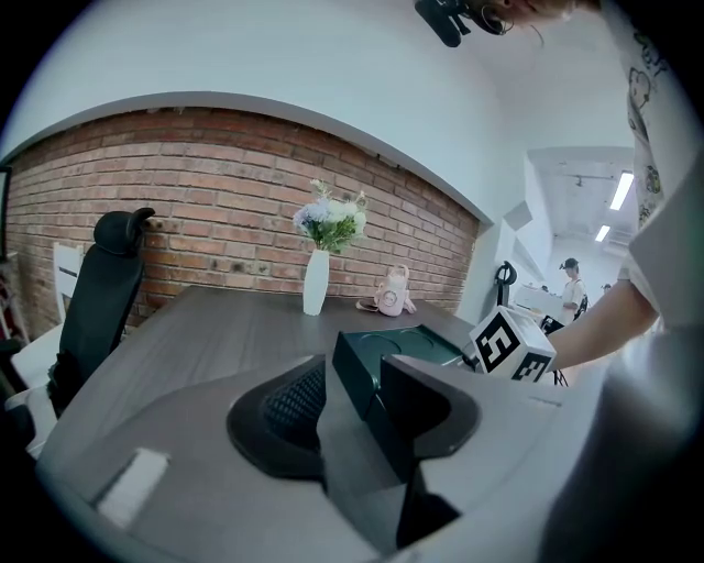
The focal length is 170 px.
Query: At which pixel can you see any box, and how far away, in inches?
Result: (374, 344), 12 inches
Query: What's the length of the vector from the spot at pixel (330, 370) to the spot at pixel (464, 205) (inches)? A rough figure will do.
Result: 45 inches.
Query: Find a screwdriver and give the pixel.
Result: No screwdriver in this image.
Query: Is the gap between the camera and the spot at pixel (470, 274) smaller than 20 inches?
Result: No.
